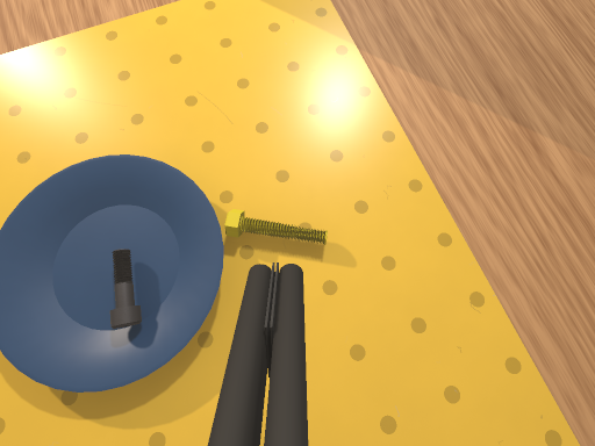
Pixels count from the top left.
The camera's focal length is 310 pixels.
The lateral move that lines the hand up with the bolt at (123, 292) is 110 mm left.
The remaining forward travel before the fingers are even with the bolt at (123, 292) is 62 mm.
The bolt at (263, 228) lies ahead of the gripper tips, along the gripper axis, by 98 mm.
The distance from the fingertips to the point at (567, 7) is 403 mm.
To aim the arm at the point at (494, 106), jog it 184 mm right and 54 mm up.
